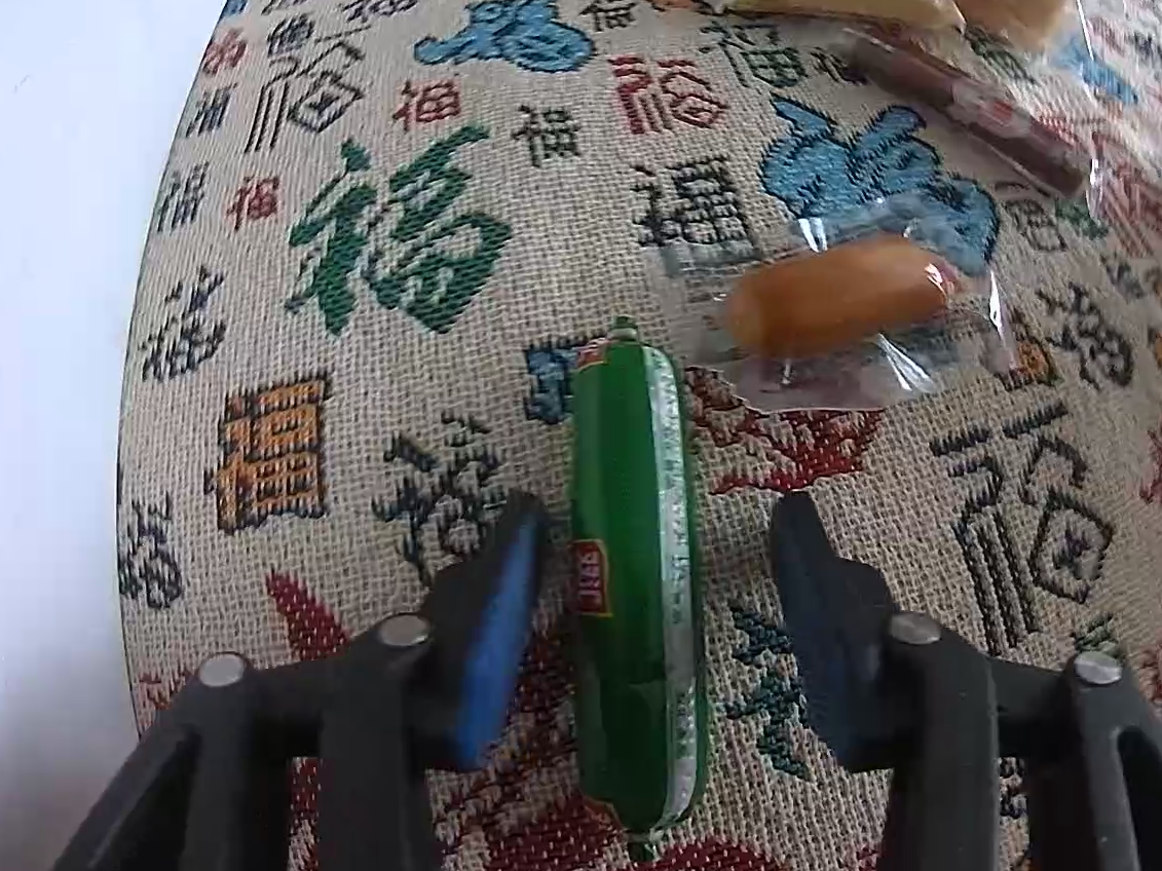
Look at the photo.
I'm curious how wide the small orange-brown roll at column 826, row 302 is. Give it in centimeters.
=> Approx. 2.3 cm.
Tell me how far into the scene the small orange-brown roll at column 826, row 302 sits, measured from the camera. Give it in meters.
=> Approx. 0.139 m.
